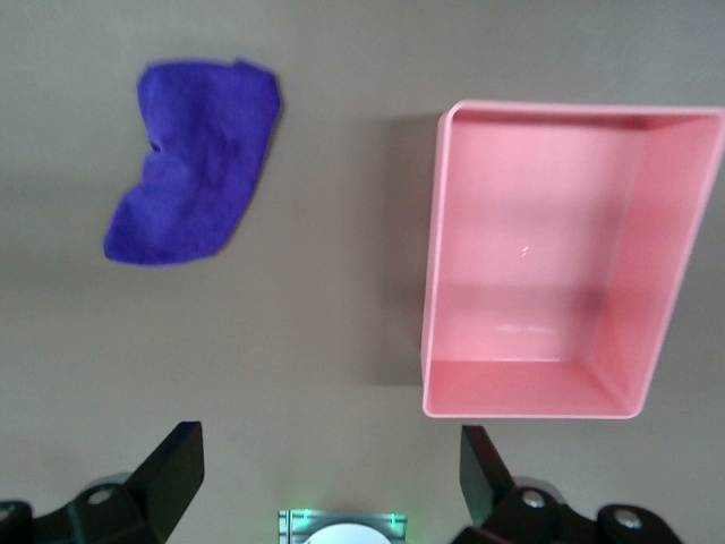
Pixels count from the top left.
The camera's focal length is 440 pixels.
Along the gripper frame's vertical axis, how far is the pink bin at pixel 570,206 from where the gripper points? For the arm to point straight at the pink bin at pixel 570,206, its up/down shift in the gripper's frame is 96 millimetres up.
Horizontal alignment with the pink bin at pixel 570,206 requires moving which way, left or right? The side of the gripper that the pink bin at pixel 570,206 is on is the right.
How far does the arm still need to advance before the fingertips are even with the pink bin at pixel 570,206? The approach-axis offset between the TCP and the pink bin at pixel 570,206 is 337 millimetres.
